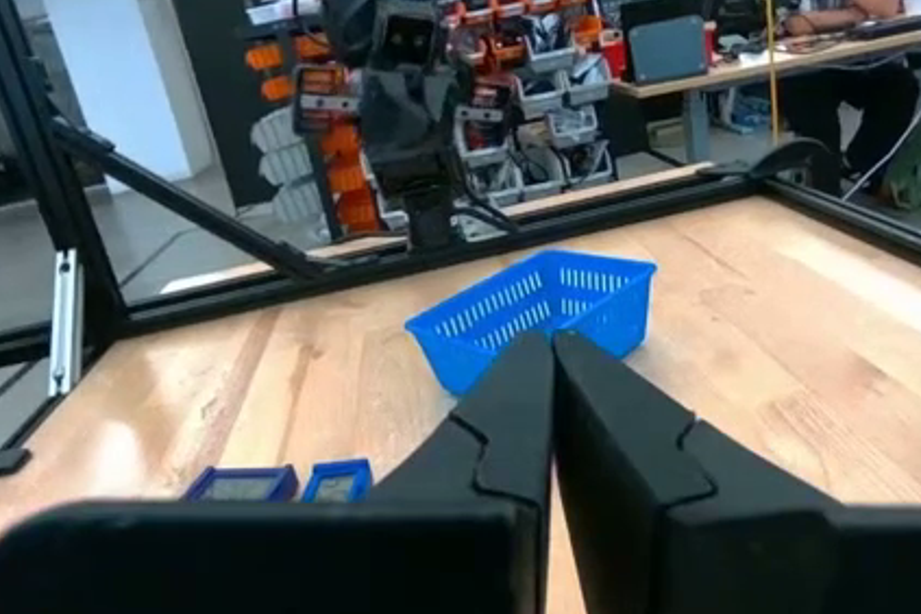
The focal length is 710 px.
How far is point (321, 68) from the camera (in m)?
0.602
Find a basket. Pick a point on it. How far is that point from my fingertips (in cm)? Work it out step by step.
Where the fingertips would meet: at (547, 357), depth ≈ 10.9 cm
Basket: at (569, 290), depth ≈ 55.9 cm
Forward = object depth − fingertip depth = 55.9 − 10.9 = 45.0 cm
Right of the fingertips ≈ 6.1 cm
Down from the fingertips ≈ 2.4 cm
Straight-line distance = √(forward² + right² + down²) = √(45.0² + 6.1² + 2.4²) = 45.5 cm
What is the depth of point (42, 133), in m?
0.676
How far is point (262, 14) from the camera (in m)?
2.386
